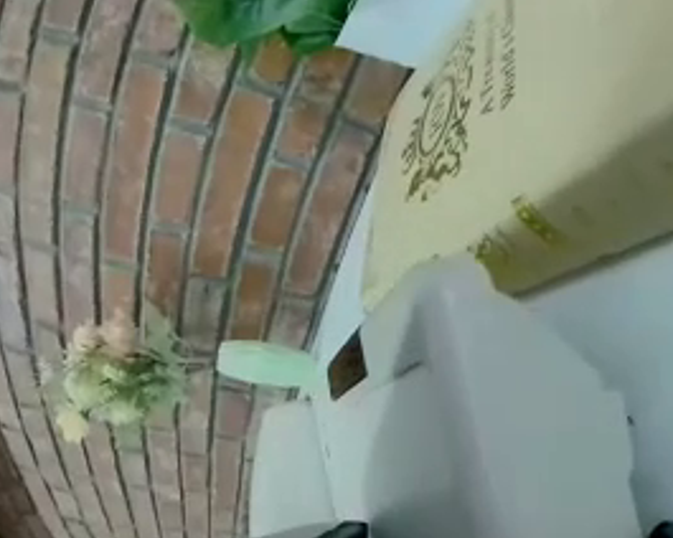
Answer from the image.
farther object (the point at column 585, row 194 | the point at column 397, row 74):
point at column 397, row 74
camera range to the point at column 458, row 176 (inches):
5.5
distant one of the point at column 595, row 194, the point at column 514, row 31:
point at column 514, row 31
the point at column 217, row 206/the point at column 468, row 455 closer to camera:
point at column 468, row 455
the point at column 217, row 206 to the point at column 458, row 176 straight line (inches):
16.1
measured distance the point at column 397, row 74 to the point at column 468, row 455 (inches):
18.0
